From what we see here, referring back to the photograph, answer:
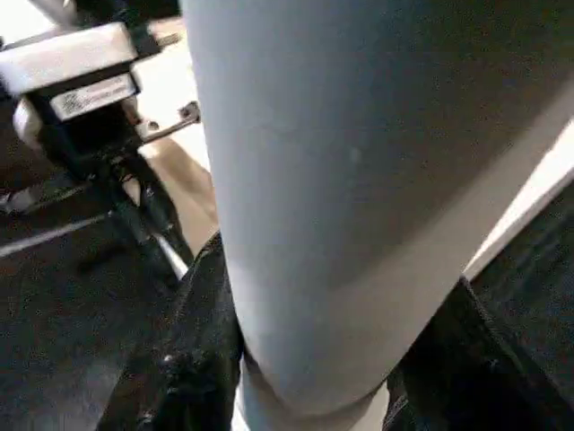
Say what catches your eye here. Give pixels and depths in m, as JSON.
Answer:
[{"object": "leg", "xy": [358, 180], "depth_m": 0.045}]

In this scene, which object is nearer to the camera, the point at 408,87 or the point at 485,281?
the point at 408,87

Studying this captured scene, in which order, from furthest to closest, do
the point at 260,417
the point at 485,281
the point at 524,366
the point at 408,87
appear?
the point at 485,281, the point at 260,417, the point at 524,366, the point at 408,87

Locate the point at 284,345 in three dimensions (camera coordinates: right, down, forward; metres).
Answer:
(0.000, 0.026, 0.070)

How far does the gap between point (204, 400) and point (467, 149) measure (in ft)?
0.196

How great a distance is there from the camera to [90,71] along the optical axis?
15.7cm

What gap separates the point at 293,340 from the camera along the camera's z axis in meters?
0.068

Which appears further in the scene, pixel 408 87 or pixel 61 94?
pixel 61 94

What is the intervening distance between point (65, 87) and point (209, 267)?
13.0cm

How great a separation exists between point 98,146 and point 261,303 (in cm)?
17.9

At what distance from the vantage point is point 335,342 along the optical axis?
0.066m

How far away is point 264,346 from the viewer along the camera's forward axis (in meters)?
0.074

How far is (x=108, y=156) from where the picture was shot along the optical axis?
208 millimetres

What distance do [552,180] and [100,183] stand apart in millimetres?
347

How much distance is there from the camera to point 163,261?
0.227 m

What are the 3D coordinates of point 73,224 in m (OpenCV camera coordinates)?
(-0.171, 0.007, 0.287)

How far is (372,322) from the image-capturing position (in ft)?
0.205

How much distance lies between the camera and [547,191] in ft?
0.934
